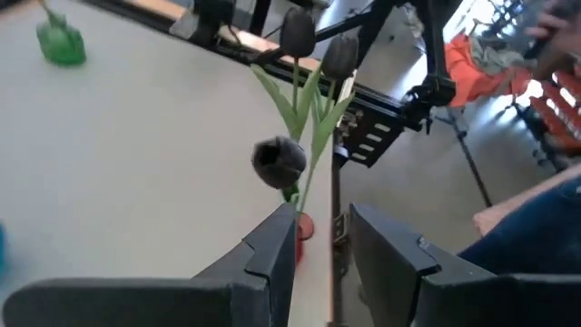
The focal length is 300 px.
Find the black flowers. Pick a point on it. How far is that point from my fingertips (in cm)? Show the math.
Where the fingertips would meet: pixel (320, 218), depth ≈ 11.0 cm
Black flowers: pixel (282, 163), depth ≈ 17.6 cm
Ahead = object depth − fingertip depth = 17.6 − 11.0 = 6.6 cm
Right of the fingertips ≈ -1.6 cm
Down from the fingertips ≈ -2.1 cm
Straight-line distance = √(ahead² + right² + down²) = √(6.6² + (-1.6)² + (-2.1)²) = 7.1 cm
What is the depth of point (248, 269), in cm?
6.0
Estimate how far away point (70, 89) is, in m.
0.528
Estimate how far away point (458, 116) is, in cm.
323.5
